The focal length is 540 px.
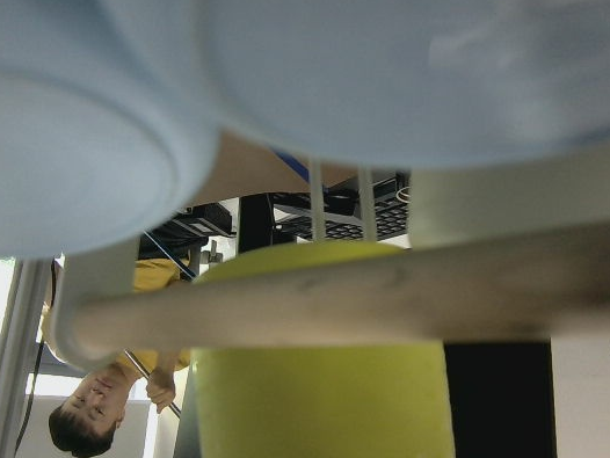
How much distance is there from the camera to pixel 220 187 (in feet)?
1.57

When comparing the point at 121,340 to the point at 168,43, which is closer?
the point at 168,43

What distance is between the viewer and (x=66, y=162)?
71mm

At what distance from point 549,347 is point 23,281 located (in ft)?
1.77

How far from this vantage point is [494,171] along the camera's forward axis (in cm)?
10.1

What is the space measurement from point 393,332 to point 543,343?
15.59 inches

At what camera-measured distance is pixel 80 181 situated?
74mm

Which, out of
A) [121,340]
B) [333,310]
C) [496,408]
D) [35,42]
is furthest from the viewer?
[496,408]

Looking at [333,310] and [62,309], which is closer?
[333,310]

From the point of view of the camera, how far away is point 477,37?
0.06 meters

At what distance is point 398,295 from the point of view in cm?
7.3

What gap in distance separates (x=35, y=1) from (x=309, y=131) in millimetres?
34

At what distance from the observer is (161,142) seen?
68 mm

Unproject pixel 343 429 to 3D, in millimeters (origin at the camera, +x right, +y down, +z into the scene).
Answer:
(8, 43, 115)

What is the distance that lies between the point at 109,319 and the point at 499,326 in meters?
0.09

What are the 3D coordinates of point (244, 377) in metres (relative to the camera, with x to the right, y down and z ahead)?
(-0.014, 0.033, 0.120)

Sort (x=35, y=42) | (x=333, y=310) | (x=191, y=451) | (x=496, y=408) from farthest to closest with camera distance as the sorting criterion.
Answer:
(x=191, y=451)
(x=496, y=408)
(x=333, y=310)
(x=35, y=42)

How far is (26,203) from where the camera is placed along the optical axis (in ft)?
0.25

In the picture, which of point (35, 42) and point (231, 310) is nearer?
point (35, 42)

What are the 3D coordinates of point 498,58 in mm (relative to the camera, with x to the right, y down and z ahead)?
(23, -20, 64)

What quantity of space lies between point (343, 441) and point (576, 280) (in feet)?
0.23

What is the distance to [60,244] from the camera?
8.5 centimetres

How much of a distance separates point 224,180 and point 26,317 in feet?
1.02
